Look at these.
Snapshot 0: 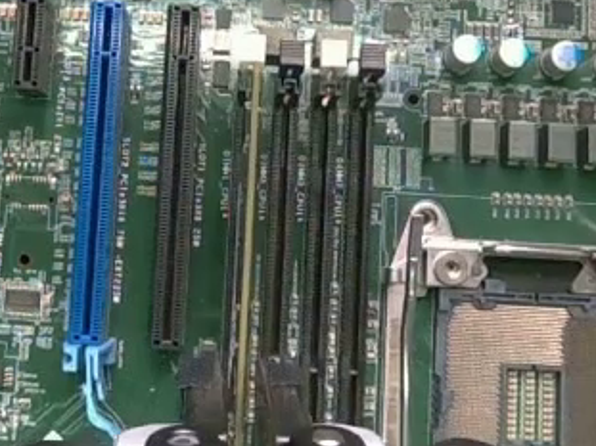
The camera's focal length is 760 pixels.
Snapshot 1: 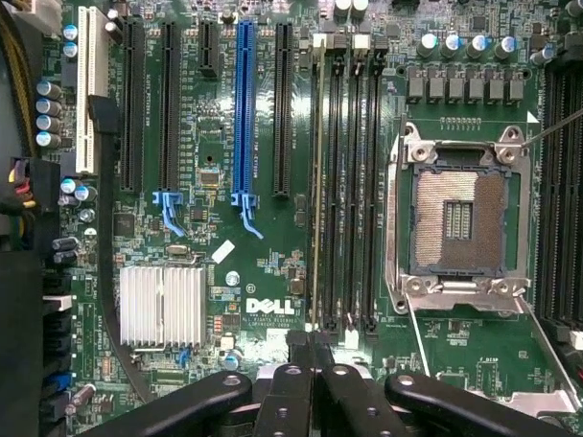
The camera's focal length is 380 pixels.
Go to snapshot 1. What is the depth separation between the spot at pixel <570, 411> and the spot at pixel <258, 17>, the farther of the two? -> 6 cm.
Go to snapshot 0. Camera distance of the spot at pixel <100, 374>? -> 19 cm.
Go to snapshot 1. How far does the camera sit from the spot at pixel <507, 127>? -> 20 cm.
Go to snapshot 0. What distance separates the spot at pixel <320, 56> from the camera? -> 19 cm.
